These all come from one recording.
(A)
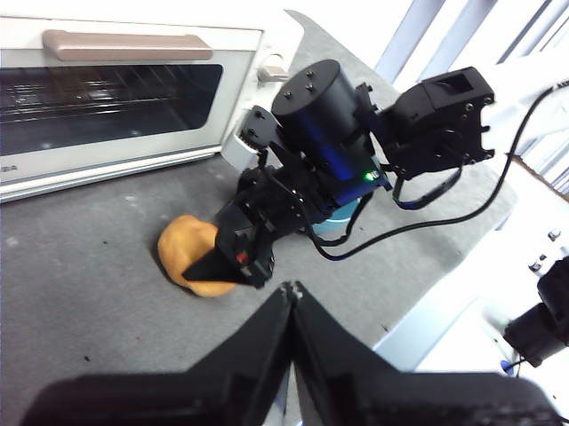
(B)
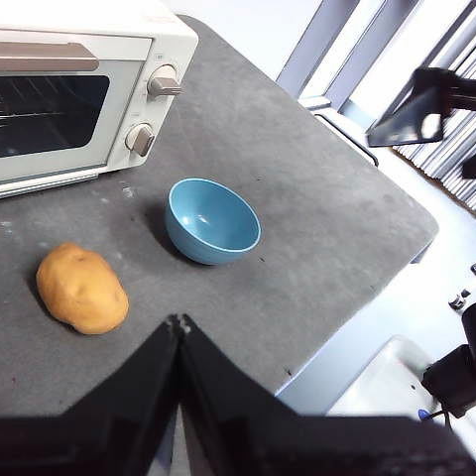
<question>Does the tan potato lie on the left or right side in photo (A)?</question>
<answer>Left</answer>
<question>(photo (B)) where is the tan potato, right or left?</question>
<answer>Left</answer>
